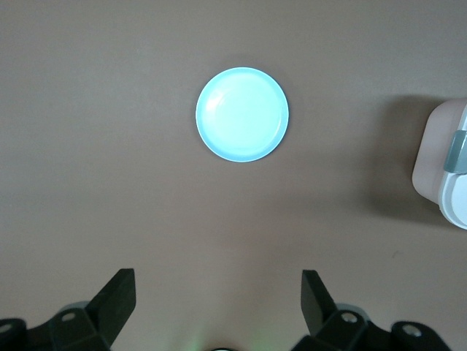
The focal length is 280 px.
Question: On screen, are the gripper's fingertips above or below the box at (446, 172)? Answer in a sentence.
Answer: In the image, the gripper's fingertips are below the box at (446, 172).

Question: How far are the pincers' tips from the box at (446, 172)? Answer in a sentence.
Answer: Measured at the fingertips, my distance to the box at (446, 172) is 17.6 in.

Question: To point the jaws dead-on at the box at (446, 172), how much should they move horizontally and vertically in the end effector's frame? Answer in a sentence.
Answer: To center the box at (446, 172) on the tool axis, the gripper moves 13.5 in to the right and 1.9 in up.

